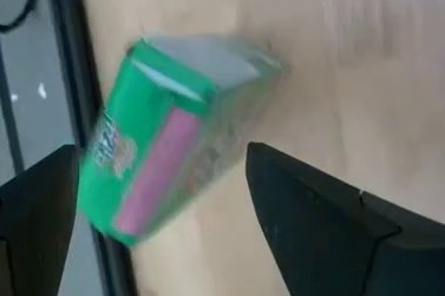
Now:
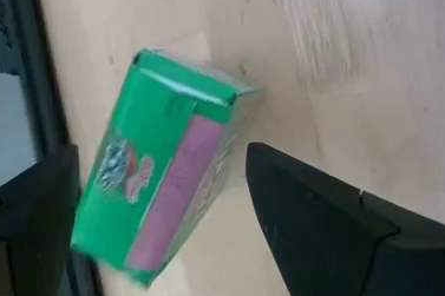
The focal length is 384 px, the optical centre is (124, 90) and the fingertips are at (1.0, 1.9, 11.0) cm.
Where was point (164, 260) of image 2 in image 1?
[150, 227]
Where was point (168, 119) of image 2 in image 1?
[149, 110]
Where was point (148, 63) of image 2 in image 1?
[140, 54]
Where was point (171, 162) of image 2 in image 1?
[152, 148]
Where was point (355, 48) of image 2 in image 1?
[390, 26]
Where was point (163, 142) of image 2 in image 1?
[145, 130]
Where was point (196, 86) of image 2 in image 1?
[180, 80]
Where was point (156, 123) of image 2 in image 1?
[140, 112]
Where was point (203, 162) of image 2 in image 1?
[183, 149]
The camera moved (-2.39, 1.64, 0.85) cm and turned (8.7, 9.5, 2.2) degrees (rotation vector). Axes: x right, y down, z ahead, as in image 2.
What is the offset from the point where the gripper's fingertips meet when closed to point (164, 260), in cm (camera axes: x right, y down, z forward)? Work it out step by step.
In image 1: (150, 227)
Lens distortion: small
Corrected for the turn = (150, 227) rotated by (-8.7, -9.5, -2.2) degrees = (92, 297)
Parallax in x = 92 - 164 = -72 px
Pixels from centre = 92 - 124 = -32 px
Depth = (focal length * move right - pixels from centre * move ahead) / parallax = (384 * (-2.39) - (-32) * 0.85) / (-72) = (-917.76 - (-27.2)) / (-72) = -890.56 / (-72) = 12.4 cm
Right of the camera = (x - centre x) * depth / focal length = (164 - 124) * 12.4 / 384 = 1.3 cm
Down from the camera = (y - centre y) * depth / focal length = (260 - 90) * 12.4 / 384 = 5.5 cm
From the fingertips = (right, down, depth) - fingertips = (1.3, 5.5, 12.4) - (1.0, 1.9, 11.0) = (0.3, 3.6, 1.4) cm
Between the fingers? no
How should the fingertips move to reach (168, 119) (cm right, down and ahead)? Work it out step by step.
In image 1: (149, 110)
Lens distortion: small
Corrected for the turn = (149, 110) rotated by (-8.7, -9.5, -2.2) degrees = (87, 170)
Parallax in x = 87 - 168 = -81 px
Pixels from centre = 87 - 124 = -37 px
Depth = (focal length * move right - pixels from centre * move ahead) / parallax = (384 * (-2.39) - (-37) * 0.85) / (-81) = (-917.76 - (-31.45)) / (-81) = -886.31 / (-81) = 10.9 cm
Right of the camera = (x - centre x) * depth / focal length = (168 - 124) * 10.9 / 384 = 1.2 cm
Down from the camera = (y - centre y) * depth / focal length = (119 - 90) * 10.9 / 384 = 0.8 cm
From the fingertips = (right, down, depth) - fingertips = (1.2, 0.8, 10.9) - (1.0, 1.9, 11.0) = (0.2, -1.1, -0.1) cm
Between the fingers? yes
